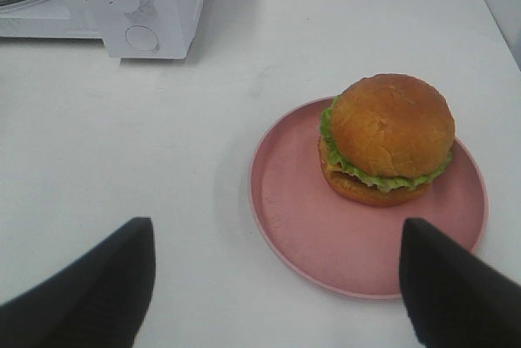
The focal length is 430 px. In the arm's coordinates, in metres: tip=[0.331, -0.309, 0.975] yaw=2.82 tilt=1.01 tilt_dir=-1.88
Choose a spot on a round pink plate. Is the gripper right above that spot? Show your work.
Round pink plate: pixel (297, 212)
Going straight down, the gripper lands: below the picture
Error right in the picture ≈ 0.020 m
Error up in the picture ≈ 0.132 m
Picture right, in the arm's axes = (cos(yaw), sin(yaw)) = (cos(2.82), sin(2.82)) = (-0.949, 0.316)
Picture up, in the arm's axes = (-sin(yaw), cos(yaw)) = (-0.316, -0.949)
Move = error right × picture right + error up × picture up = 0.020 × (-0.949, 0.316) + 0.132 × (-0.316, -0.949) = (-0.061, -0.119) m
New position = tip + move = (0.331, -0.309) + (-0.061, -0.119) = (0.270, -0.428) m
Distance to move = √((-0.061)² + (-0.119)²) = 0.134 m
Lined up (within 0.02 m)? 0.134 ≥ 0.02, so no
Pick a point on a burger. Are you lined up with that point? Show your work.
Burger: pixel (385, 138)
Going straight down, the gripper lands: below the picture
Error right in the picture ≈ 0.085 m
Error up in the picture ≈ 0.153 m
Picture right, in the arm's axes = (cos(yaw), sin(yaw)) = (cos(2.82), sin(2.82)) = (-0.949, 0.316)
Picture up, in the arm's axes = (-sin(yaw), cos(yaw)) = (-0.316, -0.949)
Move = error right × picture right + error up × picture up = 0.085 × (-0.949, 0.316) + 0.153 × (-0.316, -0.949) = (-0.129, -0.118) m
New position = tip + move = (0.331, -0.309) + (-0.129, -0.118) = (0.202, -0.427) m
Distance to move = √((-0.129)² + (-0.118)²) = 0.175 m
Lined up (within 0.02 m)? 0.175 ≥ 0.02, so no
